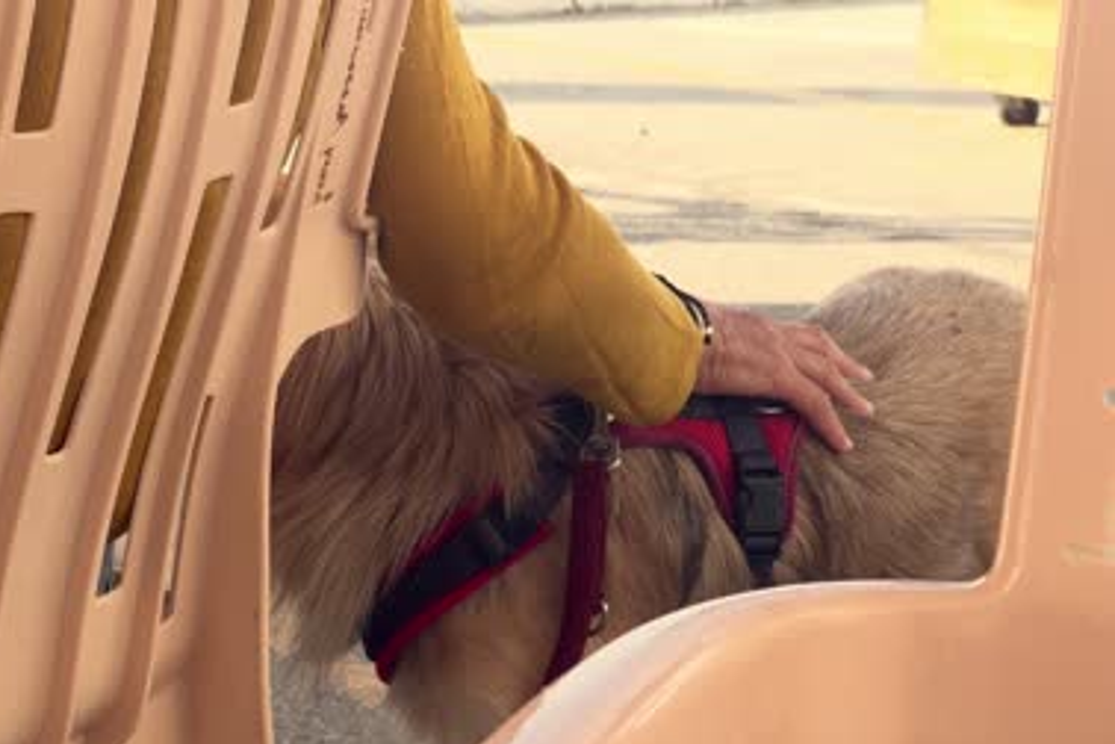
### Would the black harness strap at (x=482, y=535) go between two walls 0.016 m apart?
No

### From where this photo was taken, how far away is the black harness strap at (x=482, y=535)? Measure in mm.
2848 mm

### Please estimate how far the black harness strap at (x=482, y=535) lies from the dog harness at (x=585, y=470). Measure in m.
0.105 m

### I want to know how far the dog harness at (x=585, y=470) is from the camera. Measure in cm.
279.8 cm

